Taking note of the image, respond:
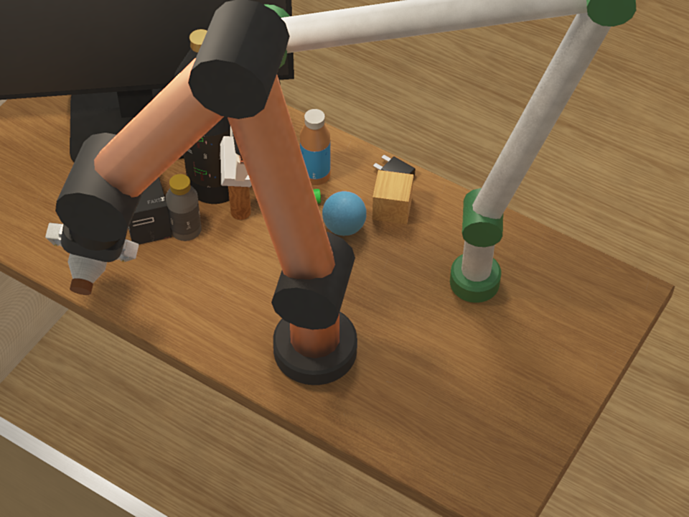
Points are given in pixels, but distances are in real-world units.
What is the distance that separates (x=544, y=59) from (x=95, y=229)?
1955mm

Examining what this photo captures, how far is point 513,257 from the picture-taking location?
7.034 ft

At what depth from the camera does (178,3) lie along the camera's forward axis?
2.110 metres

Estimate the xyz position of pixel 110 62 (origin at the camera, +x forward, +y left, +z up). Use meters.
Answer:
(2.190, 0.359, 0.301)

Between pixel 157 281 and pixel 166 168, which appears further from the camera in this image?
pixel 157 281

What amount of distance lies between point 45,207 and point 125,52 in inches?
10.58

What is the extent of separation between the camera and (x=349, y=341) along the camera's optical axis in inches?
79.04

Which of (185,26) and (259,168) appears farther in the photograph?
(185,26)

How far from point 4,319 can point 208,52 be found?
139.3cm

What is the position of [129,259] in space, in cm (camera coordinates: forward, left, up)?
(194.7, 29.4, -0.1)

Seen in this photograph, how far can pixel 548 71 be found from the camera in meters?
1.749

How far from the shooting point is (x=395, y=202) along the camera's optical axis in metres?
2.147

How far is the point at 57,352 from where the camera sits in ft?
9.650

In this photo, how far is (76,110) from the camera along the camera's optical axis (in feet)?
7.582

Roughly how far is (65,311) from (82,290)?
108.8cm

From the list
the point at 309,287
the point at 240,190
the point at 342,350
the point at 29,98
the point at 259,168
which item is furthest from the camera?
the point at 29,98

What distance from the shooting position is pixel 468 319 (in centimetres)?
207.4
